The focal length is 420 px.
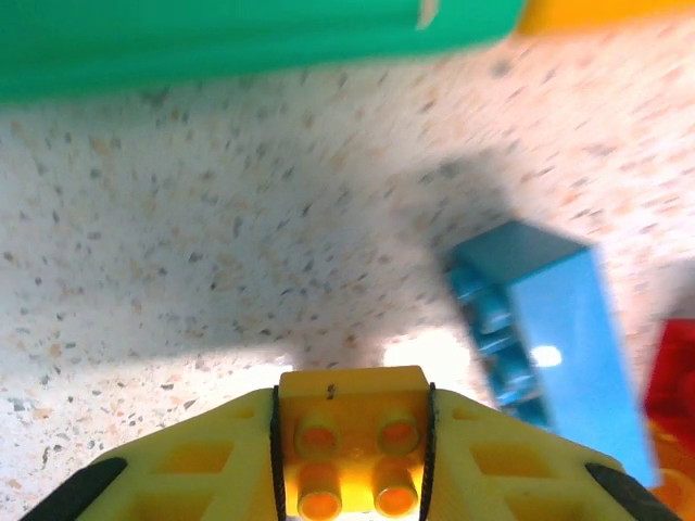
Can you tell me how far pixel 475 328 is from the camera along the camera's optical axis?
11.2cm

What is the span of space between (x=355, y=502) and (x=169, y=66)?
0.087m

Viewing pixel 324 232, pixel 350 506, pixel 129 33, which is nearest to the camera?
pixel 129 33

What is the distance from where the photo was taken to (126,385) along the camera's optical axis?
0.371 ft

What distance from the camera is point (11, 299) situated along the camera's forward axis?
0.342ft

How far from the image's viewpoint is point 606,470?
0.196 feet

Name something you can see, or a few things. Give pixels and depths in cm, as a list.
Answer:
- green bin (218,45): 6.4 cm
- blue brick (548,342): 8.5 cm
- yellow brick (353,440): 8.3 cm

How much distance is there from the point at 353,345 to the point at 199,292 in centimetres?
4.3

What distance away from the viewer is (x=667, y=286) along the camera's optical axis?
12.0 centimetres

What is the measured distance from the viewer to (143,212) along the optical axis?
102mm

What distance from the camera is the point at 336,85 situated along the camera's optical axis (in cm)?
9.8

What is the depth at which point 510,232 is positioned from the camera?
0.104 metres

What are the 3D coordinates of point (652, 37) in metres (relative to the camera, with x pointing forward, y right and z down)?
(0.102, 0.074, -0.054)

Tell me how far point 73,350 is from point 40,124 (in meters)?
0.056

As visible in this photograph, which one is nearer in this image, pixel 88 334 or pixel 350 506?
pixel 350 506

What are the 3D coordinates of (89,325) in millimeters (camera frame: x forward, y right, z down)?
(108, -66, 17)

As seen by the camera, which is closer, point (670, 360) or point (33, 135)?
point (33, 135)

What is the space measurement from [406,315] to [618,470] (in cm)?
6.1
